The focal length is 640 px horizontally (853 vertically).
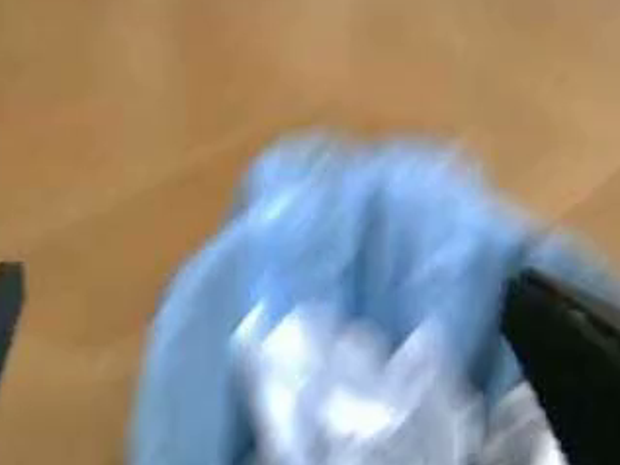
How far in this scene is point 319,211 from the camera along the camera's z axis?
0.29 meters

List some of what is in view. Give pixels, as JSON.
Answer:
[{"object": "bin", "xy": [374, 438]}]

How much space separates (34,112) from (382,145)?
445 mm

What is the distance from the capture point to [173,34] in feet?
3.10

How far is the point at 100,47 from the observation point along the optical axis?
34.88 inches

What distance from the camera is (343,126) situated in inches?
33.93

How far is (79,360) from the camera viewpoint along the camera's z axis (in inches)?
21.81

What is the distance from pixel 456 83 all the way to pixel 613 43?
1.137 ft

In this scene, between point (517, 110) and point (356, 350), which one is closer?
point (356, 350)

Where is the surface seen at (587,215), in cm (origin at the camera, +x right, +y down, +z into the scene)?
(33.3, -1.3, 83.0)

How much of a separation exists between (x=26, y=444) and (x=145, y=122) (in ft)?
1.26

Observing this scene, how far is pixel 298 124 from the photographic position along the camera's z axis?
33.43 inches

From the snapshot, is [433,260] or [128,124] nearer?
[433,260]

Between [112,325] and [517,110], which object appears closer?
[112,325]

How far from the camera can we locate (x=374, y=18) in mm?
1079

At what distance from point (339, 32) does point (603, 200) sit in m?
0.41

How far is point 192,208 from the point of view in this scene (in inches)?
27.92

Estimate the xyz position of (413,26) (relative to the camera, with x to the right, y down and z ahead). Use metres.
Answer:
(0.163, -0.248, 1.080)
